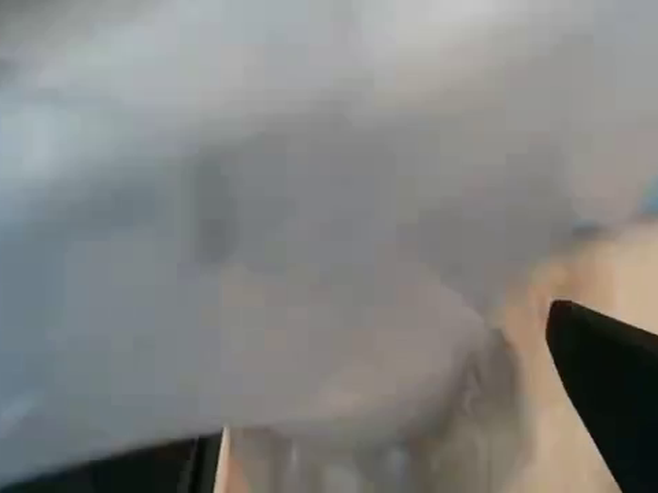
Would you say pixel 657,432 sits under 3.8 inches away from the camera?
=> yes
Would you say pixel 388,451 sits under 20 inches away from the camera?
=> yes
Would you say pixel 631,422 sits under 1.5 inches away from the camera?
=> no
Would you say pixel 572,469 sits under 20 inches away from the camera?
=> yes
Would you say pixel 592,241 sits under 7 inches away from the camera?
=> no
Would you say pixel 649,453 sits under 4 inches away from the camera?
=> yes
